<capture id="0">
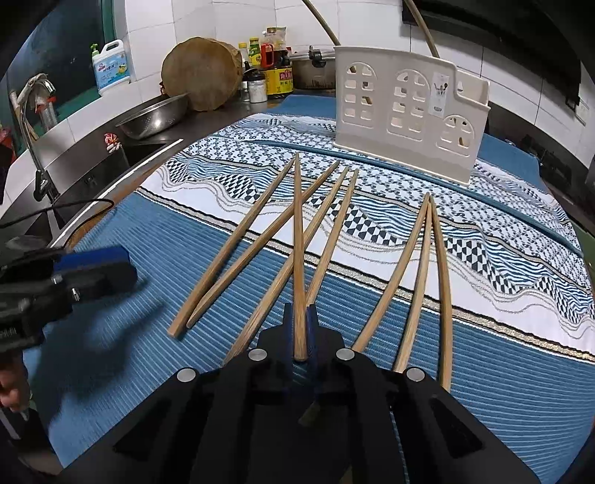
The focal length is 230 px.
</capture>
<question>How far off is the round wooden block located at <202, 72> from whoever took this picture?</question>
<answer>540 mm</answer>
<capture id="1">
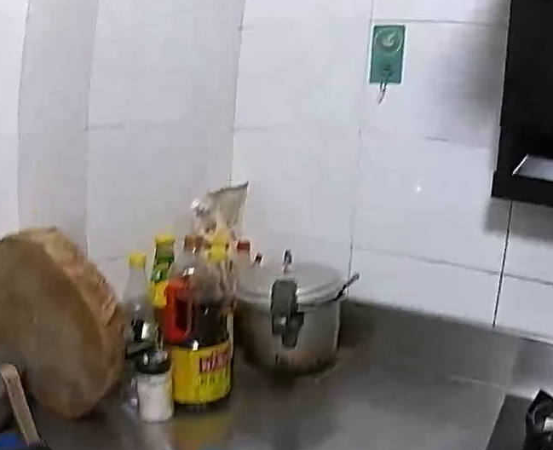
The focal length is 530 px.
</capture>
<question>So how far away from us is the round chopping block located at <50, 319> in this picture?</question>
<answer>795 mm</answer>
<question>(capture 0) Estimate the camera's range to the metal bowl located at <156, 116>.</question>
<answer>512 mm</answer>
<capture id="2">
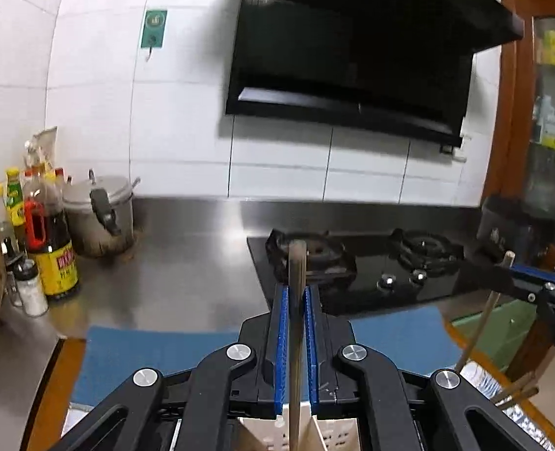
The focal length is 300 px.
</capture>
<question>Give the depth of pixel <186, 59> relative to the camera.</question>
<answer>786 mm</answer>
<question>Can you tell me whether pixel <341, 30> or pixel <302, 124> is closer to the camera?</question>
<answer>pixel <341, 30></answer>
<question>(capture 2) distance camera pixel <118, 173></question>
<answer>862 mm</answer>
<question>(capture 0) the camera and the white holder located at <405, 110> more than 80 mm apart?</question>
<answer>yes</answer>
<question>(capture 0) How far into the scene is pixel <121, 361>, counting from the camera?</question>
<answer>116 mm</answer>
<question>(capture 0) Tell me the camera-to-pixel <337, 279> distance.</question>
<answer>154 mm</answer>
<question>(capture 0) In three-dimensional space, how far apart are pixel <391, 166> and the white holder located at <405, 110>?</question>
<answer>72 mm</answer>
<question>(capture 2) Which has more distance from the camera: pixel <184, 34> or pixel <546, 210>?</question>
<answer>pixel <546, 210></answer>
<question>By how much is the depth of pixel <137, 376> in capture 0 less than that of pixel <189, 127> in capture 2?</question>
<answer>756 mm</answer>
